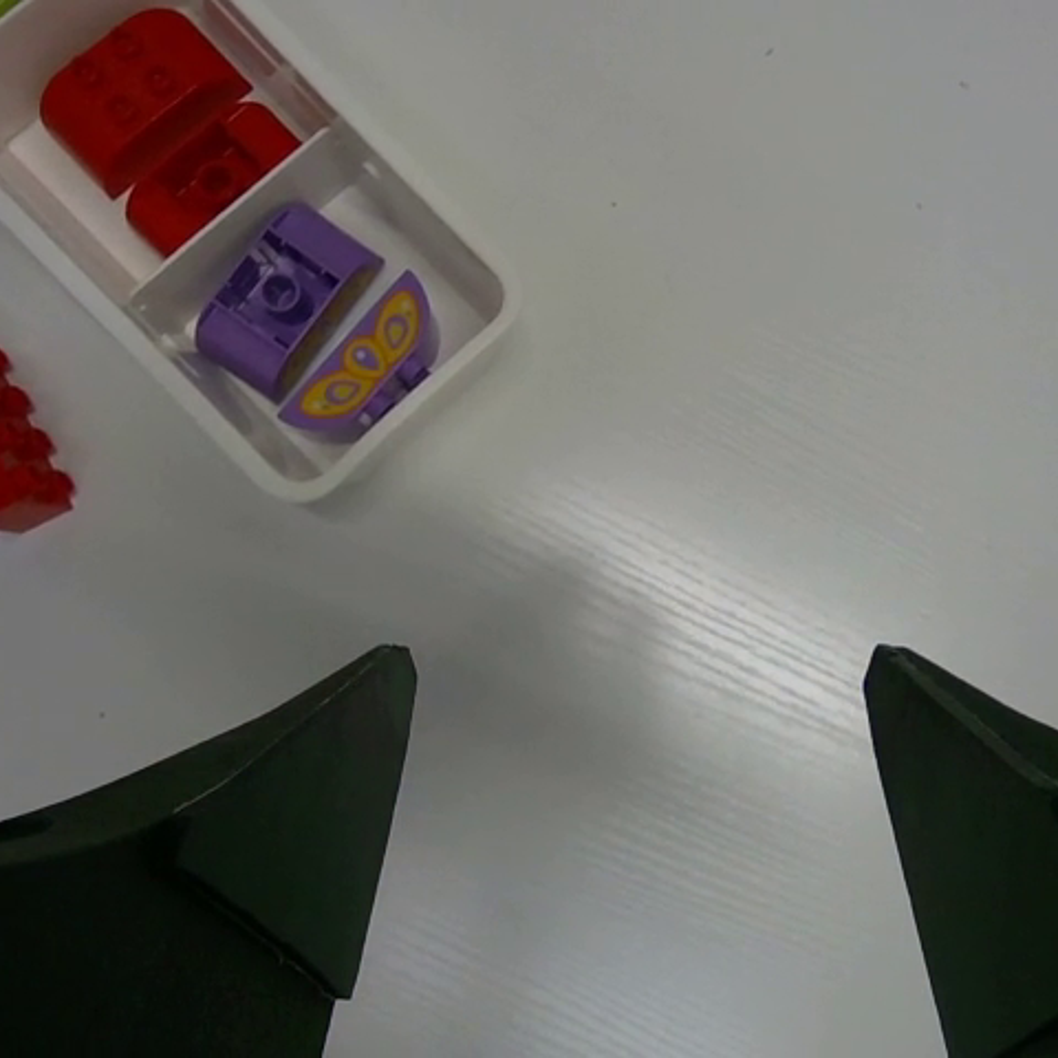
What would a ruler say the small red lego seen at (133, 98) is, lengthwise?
approx. 5.8 centimeters
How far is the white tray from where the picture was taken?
approx. 29.7 centimeters
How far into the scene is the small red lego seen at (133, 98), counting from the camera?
approx. 28.1 centimeters
